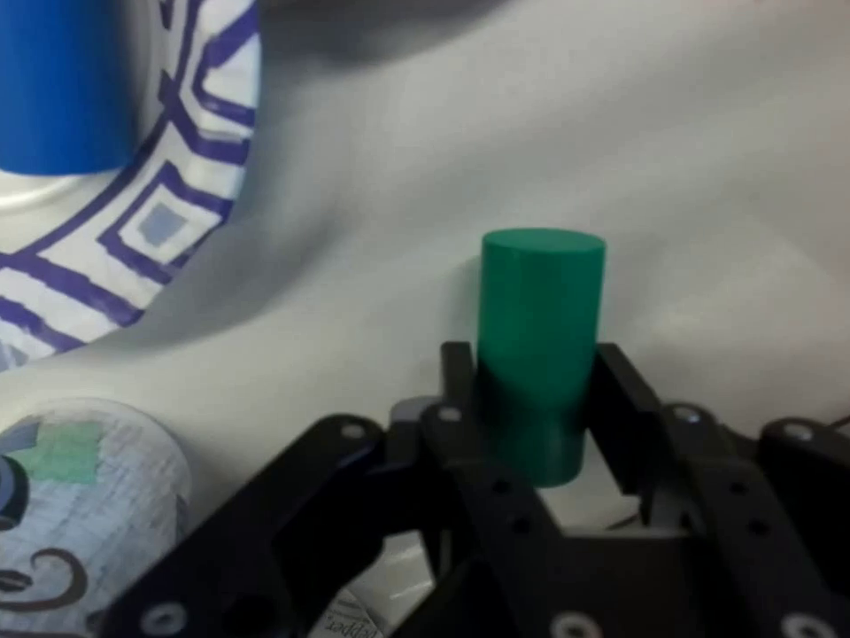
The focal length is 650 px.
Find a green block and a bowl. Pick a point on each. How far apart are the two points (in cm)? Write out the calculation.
Green block: at (541, 291), depth: about 14.8 cm
Bowl: at (8, 284), depth: about 15.5 cm
Offset across the image: about 12.6 cm
Depth offset = 15.5 - 14.8 = 0.7 cm
Distance = sqrt(offset across the image^2 + depth offset^2) = sqrt(12.6^2 + 0.7^2) = 12.6 cm
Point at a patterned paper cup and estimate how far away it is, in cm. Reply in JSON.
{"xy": [104, 488], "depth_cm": 16.0}
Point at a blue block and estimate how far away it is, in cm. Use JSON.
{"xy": [51, 88], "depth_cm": 13.2}
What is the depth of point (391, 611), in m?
0.236
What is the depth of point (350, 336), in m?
0.195
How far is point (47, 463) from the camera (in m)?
0.160
